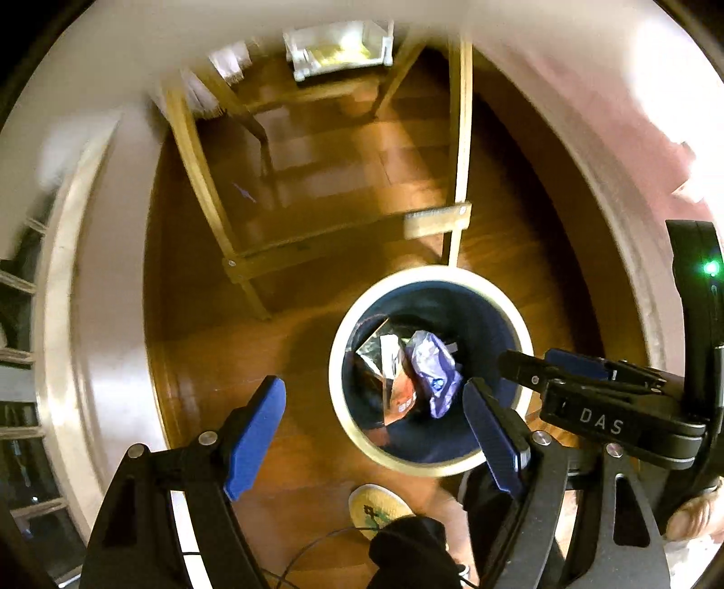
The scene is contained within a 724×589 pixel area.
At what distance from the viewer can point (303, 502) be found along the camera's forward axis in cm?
45.1

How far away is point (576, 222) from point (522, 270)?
194 mm

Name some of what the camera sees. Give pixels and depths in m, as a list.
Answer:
- purple wrapper (434, 367): 0.398 m
- orange packet (401, 389): 0.401 m

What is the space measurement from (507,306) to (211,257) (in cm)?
58.8

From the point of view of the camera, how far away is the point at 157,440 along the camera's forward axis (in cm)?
35.9

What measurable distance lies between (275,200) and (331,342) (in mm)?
354

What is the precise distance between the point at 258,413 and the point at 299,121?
81.2 centimetres

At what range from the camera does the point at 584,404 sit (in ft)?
0.28

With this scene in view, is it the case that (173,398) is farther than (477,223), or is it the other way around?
(477,223)

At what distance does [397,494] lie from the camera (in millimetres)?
467

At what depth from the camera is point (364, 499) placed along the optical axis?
1.402 ft

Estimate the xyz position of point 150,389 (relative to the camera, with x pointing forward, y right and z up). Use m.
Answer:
(0.396, -0.438, -0.160)

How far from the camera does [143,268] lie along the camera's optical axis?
443 millimetres

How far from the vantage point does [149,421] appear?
35.8cm

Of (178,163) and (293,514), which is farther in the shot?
(178,163)

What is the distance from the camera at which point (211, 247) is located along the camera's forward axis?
21.66 inches

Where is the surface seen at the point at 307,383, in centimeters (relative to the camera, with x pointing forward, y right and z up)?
(50.6, -12.7, -14.3)

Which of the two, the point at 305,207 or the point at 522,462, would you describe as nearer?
the point at 522,462
